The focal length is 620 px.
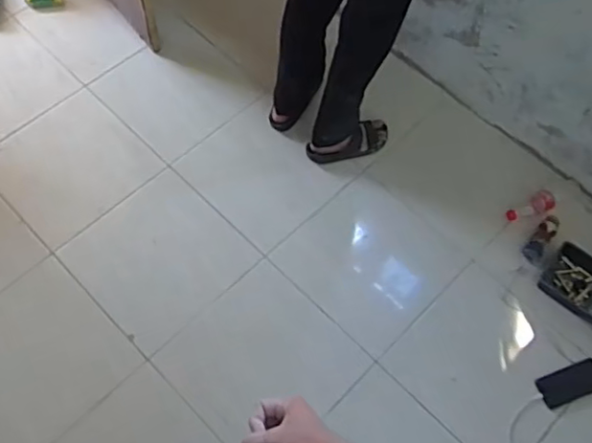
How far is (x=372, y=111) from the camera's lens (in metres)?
2.050

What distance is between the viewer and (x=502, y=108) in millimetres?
1697

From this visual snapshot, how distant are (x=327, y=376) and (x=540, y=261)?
23.66 inches

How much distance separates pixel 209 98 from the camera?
1.775 metres

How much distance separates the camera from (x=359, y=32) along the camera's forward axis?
1.387m

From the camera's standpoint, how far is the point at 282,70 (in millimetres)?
1606

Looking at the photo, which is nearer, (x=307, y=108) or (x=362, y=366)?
(x=362, y=366)

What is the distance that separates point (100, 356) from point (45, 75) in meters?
0.876

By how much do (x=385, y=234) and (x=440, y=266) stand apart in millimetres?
160

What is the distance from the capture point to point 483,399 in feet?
4.752

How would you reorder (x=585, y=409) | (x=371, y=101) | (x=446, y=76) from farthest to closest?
(x=371, y=101)
(x=446, y=76)
(x=585, y=409)

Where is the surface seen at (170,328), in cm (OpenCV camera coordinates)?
(-30.3, 25.8, 149.0)

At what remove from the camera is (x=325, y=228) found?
156.4cm

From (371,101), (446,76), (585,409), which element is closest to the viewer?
(585,409)

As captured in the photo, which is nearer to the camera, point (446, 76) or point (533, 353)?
point (533, 353)

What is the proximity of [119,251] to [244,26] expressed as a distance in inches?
29.84

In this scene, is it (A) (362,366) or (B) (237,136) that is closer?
(A) (362,366)

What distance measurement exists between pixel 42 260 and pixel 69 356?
0.932 feet

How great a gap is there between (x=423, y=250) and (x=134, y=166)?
0.807 m

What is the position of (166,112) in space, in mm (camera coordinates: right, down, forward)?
(-369, -311, 1756)

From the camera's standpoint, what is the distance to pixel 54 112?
175.1 centimetres

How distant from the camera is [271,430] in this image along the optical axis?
0.635 metres

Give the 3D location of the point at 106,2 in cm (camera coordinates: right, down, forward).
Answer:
(-59.4, -68.8, 193.1)
